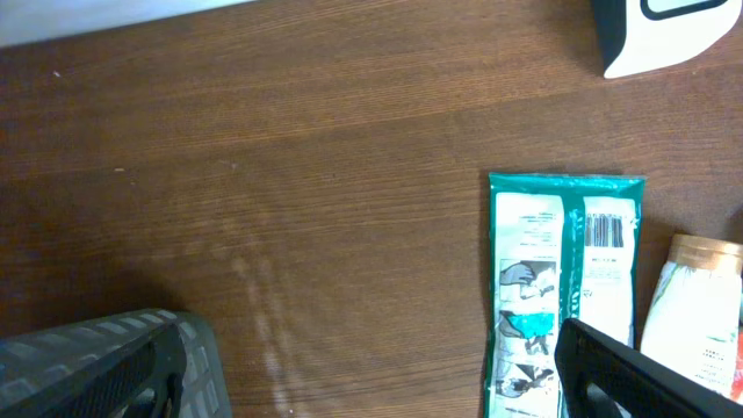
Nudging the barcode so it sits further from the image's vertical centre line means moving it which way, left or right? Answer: Right.
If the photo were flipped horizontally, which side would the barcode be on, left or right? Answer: Left.
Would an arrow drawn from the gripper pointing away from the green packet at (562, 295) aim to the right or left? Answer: Left.
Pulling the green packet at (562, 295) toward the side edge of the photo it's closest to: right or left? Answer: Right.
